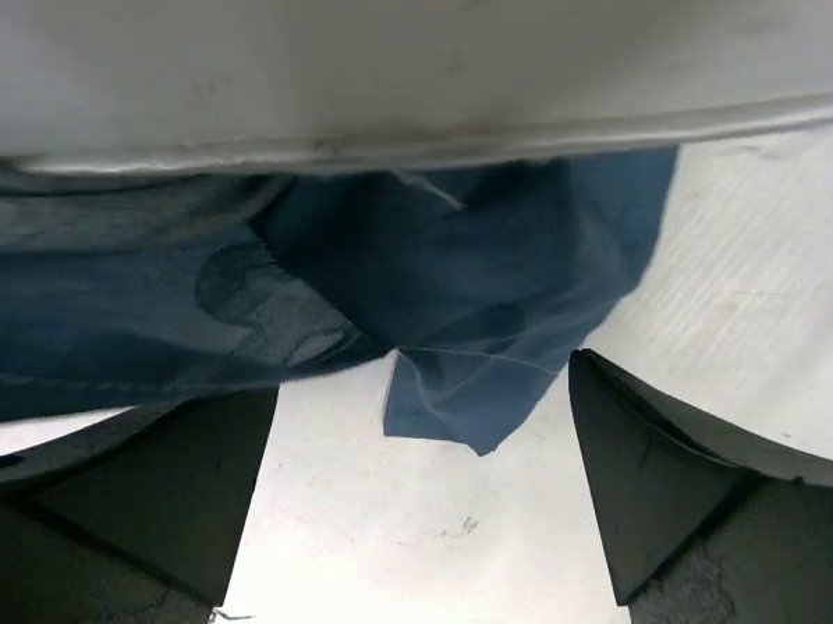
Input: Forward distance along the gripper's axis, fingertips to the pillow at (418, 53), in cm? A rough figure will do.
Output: 7
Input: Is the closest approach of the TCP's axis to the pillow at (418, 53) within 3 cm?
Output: no
